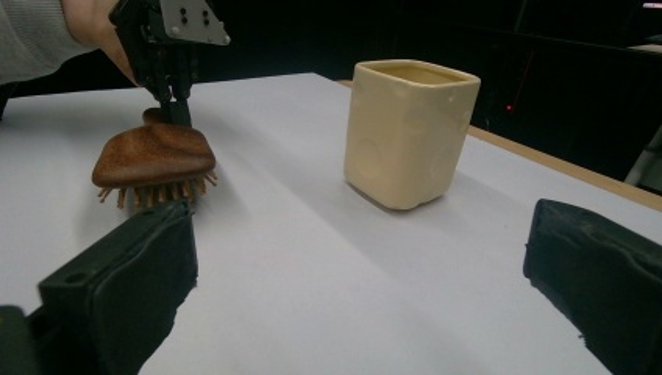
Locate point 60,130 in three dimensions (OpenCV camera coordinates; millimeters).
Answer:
(-313, -66, 389)

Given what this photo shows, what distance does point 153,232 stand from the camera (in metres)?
0.070

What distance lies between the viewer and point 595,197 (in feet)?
1.142

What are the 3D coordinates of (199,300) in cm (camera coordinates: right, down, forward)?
(-7.8, 6.7, 20.0)

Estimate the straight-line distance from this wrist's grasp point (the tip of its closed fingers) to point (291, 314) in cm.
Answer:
11.2

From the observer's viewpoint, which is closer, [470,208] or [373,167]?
[373,167]

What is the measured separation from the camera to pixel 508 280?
232 mm

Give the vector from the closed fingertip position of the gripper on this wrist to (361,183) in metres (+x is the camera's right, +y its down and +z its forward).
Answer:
(0.019, -0.010, 0.191)

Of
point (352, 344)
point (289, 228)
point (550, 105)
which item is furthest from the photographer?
point (550, 105)

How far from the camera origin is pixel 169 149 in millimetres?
271

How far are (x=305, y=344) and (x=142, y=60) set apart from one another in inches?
11.58

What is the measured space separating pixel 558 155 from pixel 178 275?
1.751 metres

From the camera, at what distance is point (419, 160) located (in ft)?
0.861

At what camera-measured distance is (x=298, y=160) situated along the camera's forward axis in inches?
14.46

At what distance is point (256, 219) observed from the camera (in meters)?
0.272

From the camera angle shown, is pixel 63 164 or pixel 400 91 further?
pixel 63 164

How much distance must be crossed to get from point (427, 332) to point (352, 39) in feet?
4.292

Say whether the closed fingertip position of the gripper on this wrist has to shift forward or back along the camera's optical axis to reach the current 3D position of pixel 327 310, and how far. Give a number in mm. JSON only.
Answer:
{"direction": "forward", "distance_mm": 89}

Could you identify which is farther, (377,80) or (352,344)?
(377,80)

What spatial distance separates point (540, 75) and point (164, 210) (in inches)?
74.61

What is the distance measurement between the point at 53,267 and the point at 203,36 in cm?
21.7

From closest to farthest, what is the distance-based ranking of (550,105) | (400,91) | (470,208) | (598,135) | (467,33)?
(400,91) < (470,208) < (467,33) < (598,135) < (550,105)

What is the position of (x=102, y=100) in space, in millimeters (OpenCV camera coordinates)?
(-328, -124, 484)

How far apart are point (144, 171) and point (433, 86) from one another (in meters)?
0.215

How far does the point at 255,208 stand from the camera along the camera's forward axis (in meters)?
0.286

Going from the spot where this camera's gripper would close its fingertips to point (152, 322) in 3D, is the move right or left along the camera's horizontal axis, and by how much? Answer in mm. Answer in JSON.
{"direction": "left", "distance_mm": 44}

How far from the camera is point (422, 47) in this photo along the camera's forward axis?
144.5 cm
